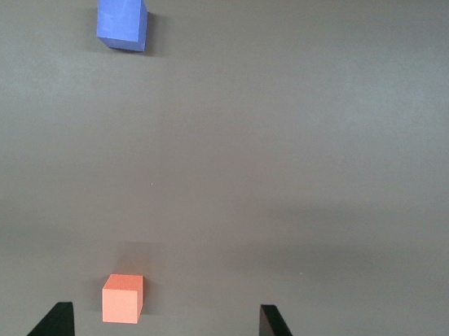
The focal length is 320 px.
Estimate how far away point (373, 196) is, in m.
0.55
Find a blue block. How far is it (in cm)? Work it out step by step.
Pixel: (121, 17)
Edges: (98, 23), (146, 25)
Apparent size = sqrt((146 - 98)^2 + (25 - 23)^2) = 48 px
True size: about 6.9 cm
Depth = focal length * true size / apparent size = 320 * 6.9 / 48 = 46.0 cm
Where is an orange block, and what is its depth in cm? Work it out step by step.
Pixel: (121, 294)
Edges: (121, 322), (123, 274)
Apparent size = sqrt((123 - 121)^2 + (322 - 274)^2) = 48 px
True size: about 8.4 cm
Depth = focal length * true size / apparent size = 320 * 8.4 / 48 = 56.0 cm
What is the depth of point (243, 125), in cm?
52.6
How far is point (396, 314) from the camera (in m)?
0.60
